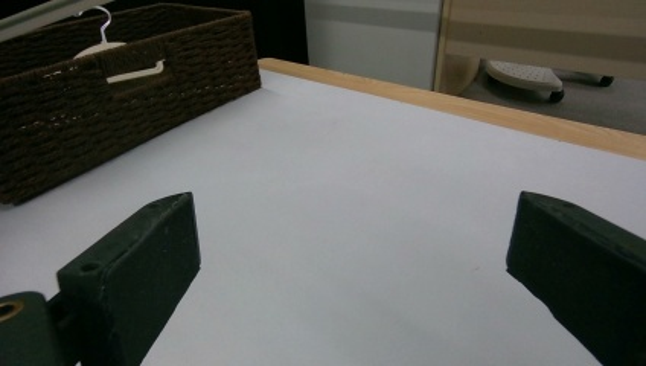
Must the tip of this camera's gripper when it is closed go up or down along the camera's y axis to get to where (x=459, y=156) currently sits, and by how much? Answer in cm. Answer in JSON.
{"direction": "up", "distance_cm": 3.6}

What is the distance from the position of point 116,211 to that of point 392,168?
29.5 centimetres

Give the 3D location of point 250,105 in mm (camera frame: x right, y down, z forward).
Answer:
(-112, -119, 515)

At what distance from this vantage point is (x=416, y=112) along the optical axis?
45.1cm

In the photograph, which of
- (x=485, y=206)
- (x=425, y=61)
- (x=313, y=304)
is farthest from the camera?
(x=425, y=61)

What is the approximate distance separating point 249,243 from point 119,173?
0.220m

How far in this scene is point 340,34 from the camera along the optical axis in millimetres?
1663

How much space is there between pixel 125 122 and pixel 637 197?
1.813ft

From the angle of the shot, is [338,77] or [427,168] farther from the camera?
[338,77]

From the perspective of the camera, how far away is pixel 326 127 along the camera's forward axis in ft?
1.447

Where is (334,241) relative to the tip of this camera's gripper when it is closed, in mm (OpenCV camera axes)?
(2, 44, 174)

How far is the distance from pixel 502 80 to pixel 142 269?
1979 millimetres

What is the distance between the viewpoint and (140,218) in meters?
0.078

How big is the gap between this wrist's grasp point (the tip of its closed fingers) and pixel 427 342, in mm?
151

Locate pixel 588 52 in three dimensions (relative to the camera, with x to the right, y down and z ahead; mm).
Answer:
(920, -449, 1134)

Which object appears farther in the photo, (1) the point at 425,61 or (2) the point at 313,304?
(1) the point at 425,61

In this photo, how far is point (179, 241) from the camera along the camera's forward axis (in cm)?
8.4

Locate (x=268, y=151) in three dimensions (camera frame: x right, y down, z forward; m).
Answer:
(-0.066, -0.038, 0.407)

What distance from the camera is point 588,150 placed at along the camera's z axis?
1.156ft

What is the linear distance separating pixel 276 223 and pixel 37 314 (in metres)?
0.254

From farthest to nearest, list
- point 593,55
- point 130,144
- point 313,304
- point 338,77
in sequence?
point 593,55, point 338,77, point 130,144, point 313,304

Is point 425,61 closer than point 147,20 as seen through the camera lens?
No

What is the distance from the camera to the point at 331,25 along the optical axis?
166.7 centimetres

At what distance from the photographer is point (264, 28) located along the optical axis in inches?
54.39

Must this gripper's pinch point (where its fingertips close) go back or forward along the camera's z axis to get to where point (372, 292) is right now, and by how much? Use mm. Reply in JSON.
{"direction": "forward", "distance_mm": 132}

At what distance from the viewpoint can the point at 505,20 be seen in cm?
124.6

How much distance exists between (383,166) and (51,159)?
372 mm
